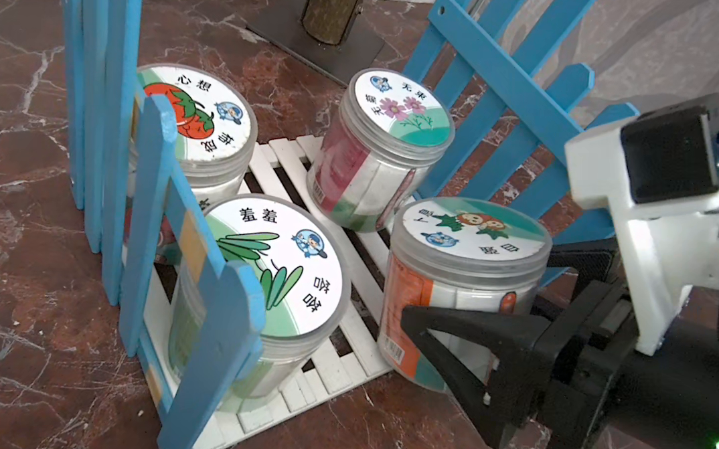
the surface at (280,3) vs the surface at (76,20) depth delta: 15.3 inches
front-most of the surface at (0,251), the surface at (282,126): the surface at (0,251)
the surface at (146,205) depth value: 6.8 inches
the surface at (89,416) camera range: 8.6 inches
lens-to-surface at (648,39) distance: 29.1 inches
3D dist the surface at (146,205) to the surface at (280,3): 19.6 inches
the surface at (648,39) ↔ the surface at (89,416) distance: 31.6 inches
